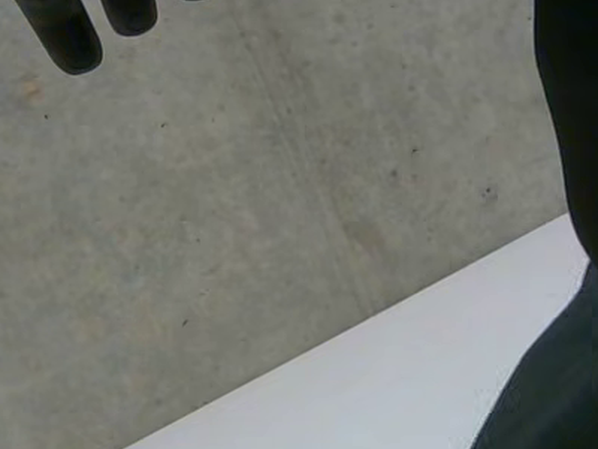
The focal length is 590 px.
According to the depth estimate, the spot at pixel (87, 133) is 640 mm from the camera.
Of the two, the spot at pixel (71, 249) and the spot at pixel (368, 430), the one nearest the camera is the spot at pixel (368, 430).
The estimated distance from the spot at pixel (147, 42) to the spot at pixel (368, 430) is 463 mm.
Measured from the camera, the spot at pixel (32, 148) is 627 mm away.
